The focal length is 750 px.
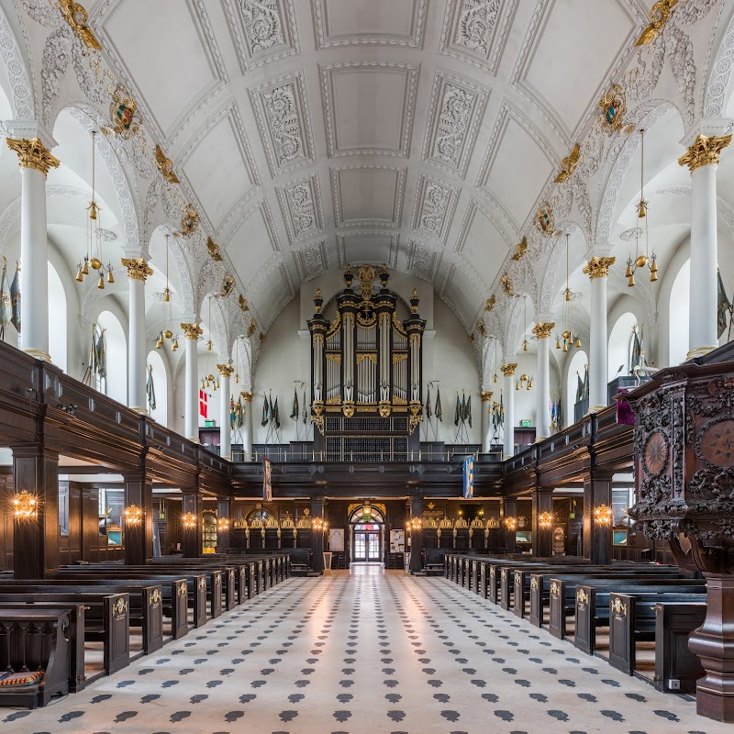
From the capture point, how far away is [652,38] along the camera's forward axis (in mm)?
12711

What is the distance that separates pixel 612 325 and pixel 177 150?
644 inches

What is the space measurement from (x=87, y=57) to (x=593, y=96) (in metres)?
9.69

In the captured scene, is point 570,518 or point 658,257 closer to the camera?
point 658,257

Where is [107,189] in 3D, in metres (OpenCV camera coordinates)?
(-5.71, -3.91, 16.53)

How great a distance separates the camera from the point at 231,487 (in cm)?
2648

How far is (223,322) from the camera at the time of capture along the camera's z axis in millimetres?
25703

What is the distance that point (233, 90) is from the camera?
17531 millimetres

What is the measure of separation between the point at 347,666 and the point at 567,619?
624 centimetres

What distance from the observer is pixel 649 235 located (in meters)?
20.9

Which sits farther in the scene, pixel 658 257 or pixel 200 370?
pixel 200 370

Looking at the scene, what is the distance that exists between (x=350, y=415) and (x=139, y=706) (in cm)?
2284

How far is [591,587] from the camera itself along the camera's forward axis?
1029 cm

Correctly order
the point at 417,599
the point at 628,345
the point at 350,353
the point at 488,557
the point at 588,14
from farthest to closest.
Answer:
the point at 350,353 → the point at 628,345 → the point at 488,557 → the point at 417,599 → the point at 588,14

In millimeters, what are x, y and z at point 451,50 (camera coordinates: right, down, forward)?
(1945, -7264, 17203)

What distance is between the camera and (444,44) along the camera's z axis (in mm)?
17109

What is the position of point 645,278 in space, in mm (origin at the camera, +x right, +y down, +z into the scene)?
(8699, -2766, 23453)

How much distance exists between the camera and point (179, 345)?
32625mm

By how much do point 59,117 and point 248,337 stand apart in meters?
15.9

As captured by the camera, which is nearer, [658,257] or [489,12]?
[489,12]

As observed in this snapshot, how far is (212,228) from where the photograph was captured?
72.4 ft

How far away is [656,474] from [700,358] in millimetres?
4551

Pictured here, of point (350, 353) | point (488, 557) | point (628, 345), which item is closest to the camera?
point (488, 557)
